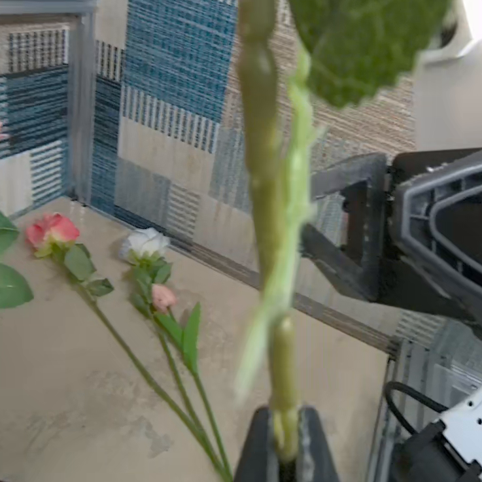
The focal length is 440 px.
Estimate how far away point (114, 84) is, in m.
0.850
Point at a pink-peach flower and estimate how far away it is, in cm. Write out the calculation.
Location: (52, 232)
Edges: (31, 244), (73, 223)
Span in pixels = √((73 − 31)² + (244 − 223)²) = 47 px
Actual span ≈ 7.5 cm
Depth = focal length × actual span ÷ span in pixels = 440 × 7.5 ÷ 47 = 70.2 cm
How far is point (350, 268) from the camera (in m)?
0.197
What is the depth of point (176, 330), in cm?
67.0
